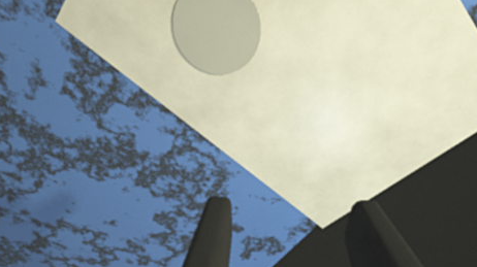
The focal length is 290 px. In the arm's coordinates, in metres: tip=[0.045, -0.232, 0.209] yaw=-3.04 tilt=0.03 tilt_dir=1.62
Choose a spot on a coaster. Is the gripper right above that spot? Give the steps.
Coaster: at (217, 26)
Spot straight below the gripper: (271, 39)
Error right in the picture ≈ -0.054 m
Error up in the picture ≈ 0.012 m
Picture right, in the arm's axes = (cos(yaw), sin(yaw)) = (cos(-3.04), sin(-3.04)) = (-0.995, -0.101)
Picture up, in the arm's axes = (-sin(yaw), cos(yaw)) = (0.101, -0.995)
Move = error right · picture right + error up · picture up = -0.054 · (-0.995, -0.101) + 0.012 · (0.101, -0.995) = (0.055, -0.006) m
Target = tip + move = (0.045, -0.232) + (0.055, -0.006) = (0.100, -0.238) m
Length of the move = √(0.055² + (-0.006)²) = 0.055 m
Lined up (within 0.02 m)? 0.055 ≥ 0.02, so no
